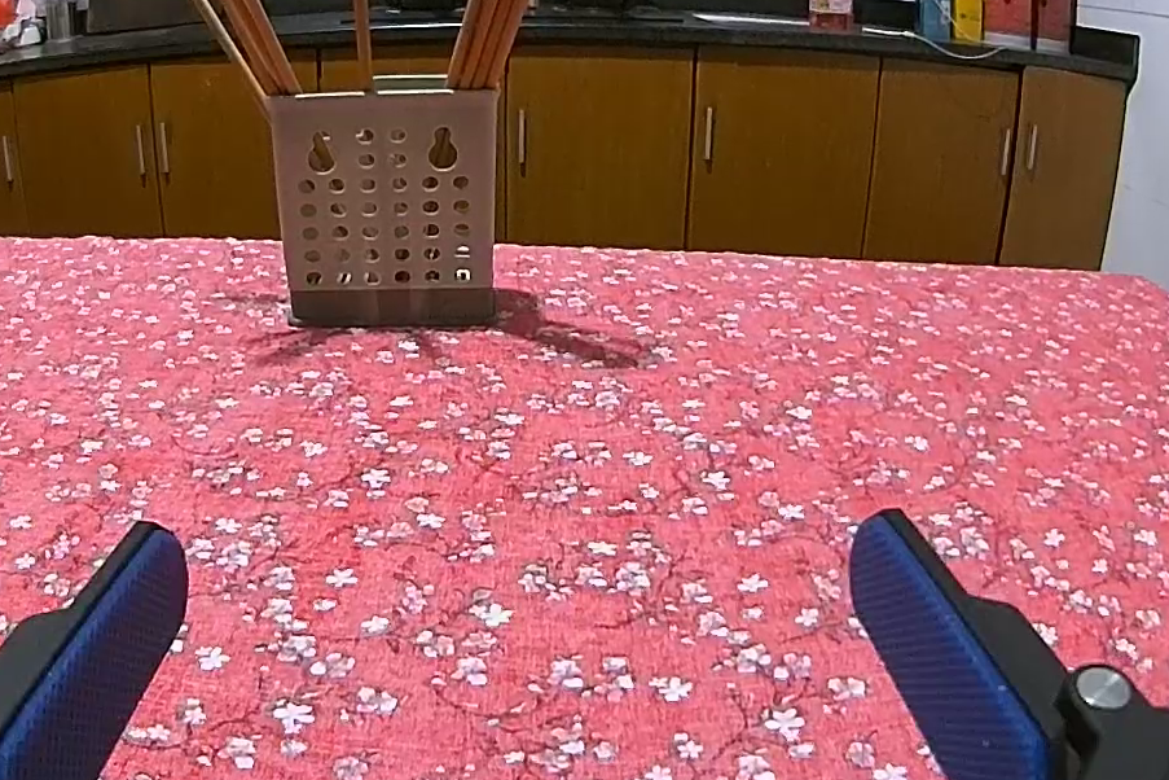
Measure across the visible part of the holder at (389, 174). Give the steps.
Real size ≈ 12.6 cm
Edges: (277, 202), (493, 202)
Size in the image = 493 - 277 = 216 px
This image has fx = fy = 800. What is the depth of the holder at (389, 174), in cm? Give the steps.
Depth = focal length · real size / size in the image = 800 · 12.6 / 216 = 46.7 cm
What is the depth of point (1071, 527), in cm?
27.4
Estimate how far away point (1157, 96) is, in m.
1.407
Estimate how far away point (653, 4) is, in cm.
195.7
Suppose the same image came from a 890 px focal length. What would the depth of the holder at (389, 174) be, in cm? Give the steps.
Depth = focal length · real size / size in the image = 890 · 12.6 / 216 = 51.9 cm
